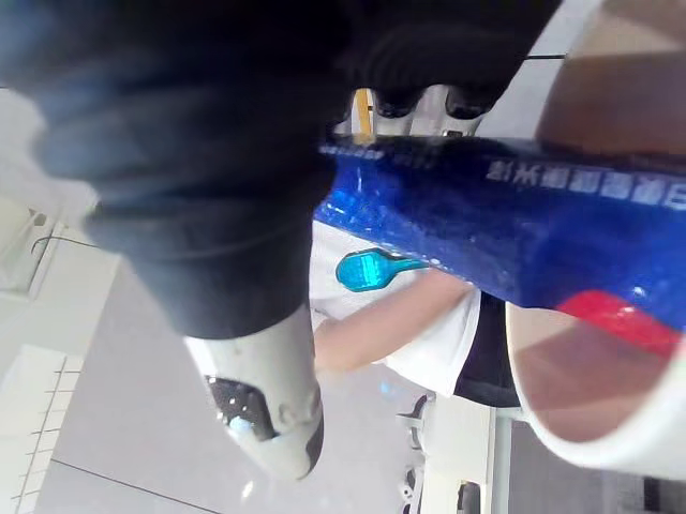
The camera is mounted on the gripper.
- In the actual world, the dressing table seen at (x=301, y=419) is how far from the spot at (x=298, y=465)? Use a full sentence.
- This photo doesn't show any dressing table.
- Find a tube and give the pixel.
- (x=513, y=209)
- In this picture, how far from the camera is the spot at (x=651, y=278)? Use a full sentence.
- Along the camera's viewing axis, the spot at (x=651, y=278) is 61 mm out.
